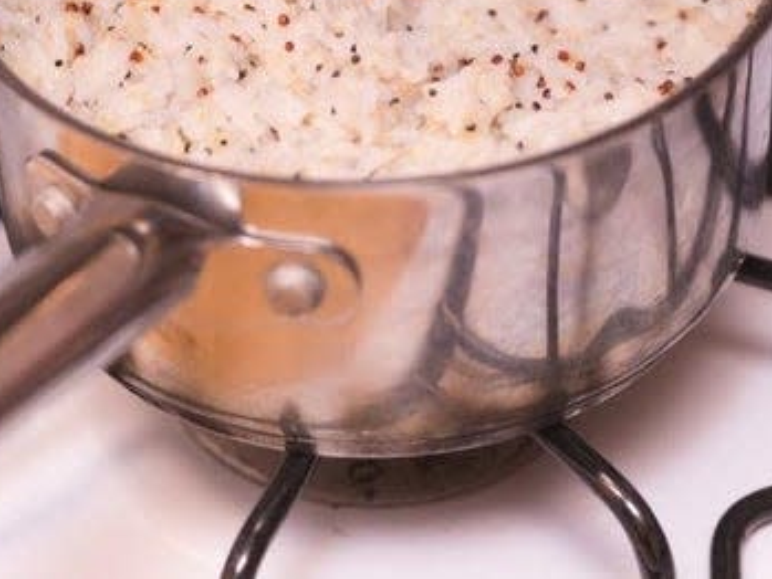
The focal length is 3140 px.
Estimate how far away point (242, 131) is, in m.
0.57
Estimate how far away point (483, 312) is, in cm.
53.4
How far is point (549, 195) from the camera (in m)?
0.52
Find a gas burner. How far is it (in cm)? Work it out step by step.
Position in the image: (377, 474)
Edge pixels: (191, 438), (523, 465)
Size in the image = √((523 - 191)² + (465 - 438)²) = 333 px
True size ≈ 6.4 cm
Depth = focal length · true size / size in the image = 3140 · 6.4 / 333 = 60.3 cm
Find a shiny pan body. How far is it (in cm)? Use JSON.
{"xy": [450, 244], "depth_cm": 52.1}
